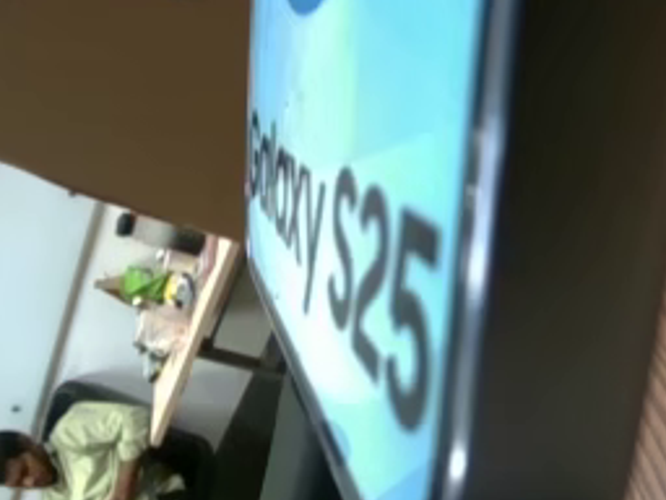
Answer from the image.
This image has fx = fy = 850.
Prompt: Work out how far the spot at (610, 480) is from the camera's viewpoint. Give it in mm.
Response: 35 millimetres

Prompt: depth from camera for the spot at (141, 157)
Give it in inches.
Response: 29.8 inches

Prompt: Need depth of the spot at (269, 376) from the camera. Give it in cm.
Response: 231.9 centimetres

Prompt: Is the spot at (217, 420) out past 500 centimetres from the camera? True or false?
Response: false

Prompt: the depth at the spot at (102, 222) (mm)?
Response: 2106 millimetres

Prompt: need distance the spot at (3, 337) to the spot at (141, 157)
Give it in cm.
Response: 174.8 centimetres

